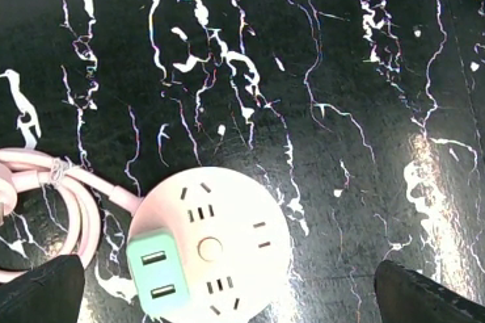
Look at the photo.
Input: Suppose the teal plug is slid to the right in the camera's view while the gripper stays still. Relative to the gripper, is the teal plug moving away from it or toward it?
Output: Toward it
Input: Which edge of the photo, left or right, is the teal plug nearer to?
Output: Left
